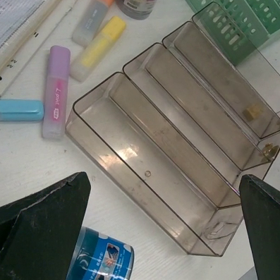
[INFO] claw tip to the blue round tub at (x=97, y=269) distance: 14 centimetres
